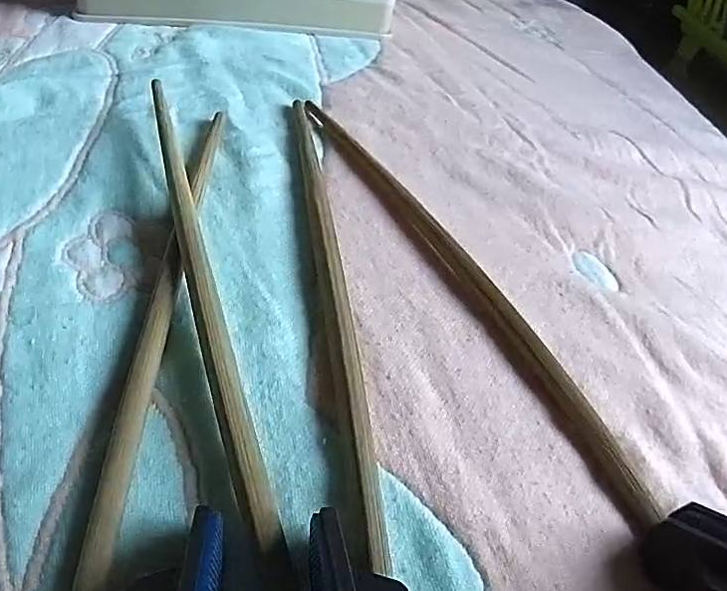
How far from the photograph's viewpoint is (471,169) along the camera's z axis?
0.839 ft

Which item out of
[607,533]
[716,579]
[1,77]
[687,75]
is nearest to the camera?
[716,579]

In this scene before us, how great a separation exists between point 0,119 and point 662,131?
0.388m

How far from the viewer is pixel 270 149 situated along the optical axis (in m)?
0.230

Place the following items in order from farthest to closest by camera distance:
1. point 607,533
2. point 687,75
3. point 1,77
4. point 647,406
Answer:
point 687,75, point 1,77, point 647,406, point 607,533

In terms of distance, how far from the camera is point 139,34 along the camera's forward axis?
298 millimetres

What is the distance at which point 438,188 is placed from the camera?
239mm

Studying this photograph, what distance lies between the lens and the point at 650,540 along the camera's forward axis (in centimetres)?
13.9

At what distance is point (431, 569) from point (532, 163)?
0.203 metres

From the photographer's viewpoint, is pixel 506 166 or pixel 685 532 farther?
pixel 506 166

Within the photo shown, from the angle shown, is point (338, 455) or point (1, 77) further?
point (1, 77)

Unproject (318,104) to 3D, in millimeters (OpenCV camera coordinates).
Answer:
(-18, -87, 269)

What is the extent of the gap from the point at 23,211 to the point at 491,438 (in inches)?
6.30

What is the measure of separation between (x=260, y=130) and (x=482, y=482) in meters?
0.162

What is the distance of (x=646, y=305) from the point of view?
0.726 ft

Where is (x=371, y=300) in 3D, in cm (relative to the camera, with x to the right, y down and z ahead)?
(0.3, 0.1, 18.4)

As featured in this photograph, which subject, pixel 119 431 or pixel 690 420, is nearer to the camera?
pixel 119 431

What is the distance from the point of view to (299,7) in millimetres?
327

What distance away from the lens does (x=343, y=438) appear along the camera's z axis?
0.146 meters

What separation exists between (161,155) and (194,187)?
28 mm

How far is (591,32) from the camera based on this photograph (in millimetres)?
538

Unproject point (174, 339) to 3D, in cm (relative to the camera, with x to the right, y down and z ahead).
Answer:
(-4.9, 1.1, 15.5)
